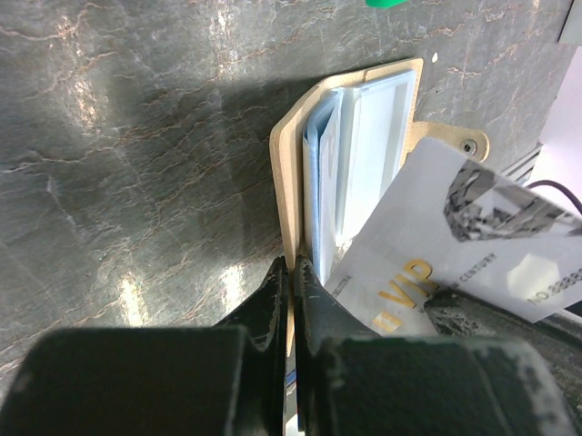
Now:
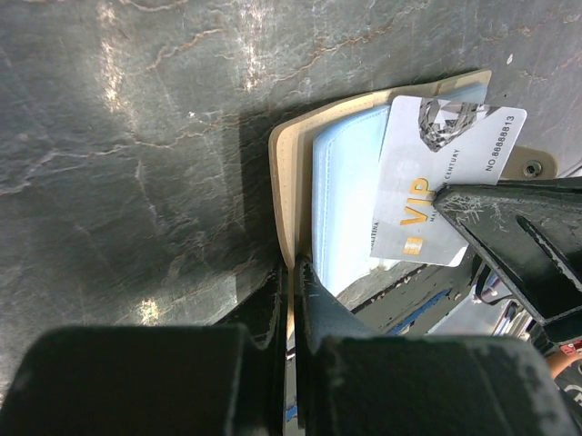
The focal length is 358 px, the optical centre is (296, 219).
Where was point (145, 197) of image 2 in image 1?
[60, 209]
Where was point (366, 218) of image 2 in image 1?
hidden
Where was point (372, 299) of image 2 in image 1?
hidden
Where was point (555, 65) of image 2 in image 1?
[486, 60]
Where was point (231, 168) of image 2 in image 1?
[148, 177]
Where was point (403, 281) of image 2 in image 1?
hidden
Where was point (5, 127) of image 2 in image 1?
out of view
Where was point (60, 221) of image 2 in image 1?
out of view
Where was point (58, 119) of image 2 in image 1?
out of view
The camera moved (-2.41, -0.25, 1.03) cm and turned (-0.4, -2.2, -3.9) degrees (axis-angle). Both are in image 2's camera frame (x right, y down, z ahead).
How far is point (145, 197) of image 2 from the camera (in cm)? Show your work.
Same point in image 1: (60, 209)
Lens distortion: small
Corrected for the turn = (60, 209) rotated by (0.4, 2.2, 3.9) degrees = (80, 192)
Disparity in x = 80 - 145 = -65 px
Pixels from centre = 80 - 296 = -216 px
Depth = (focal length * move right - pixels from centre * move ahead) / disparity = (358 * (-2.41) - (-216) * 1.03) / (-65) = (-862.78 - (-222.48)) / (-65) = -640.3 / (-65) = 9.9 cm
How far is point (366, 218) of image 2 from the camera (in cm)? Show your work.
Same point in image 1: hidden, so can't triangulate
Depth by eye ≈ 16.7 cm
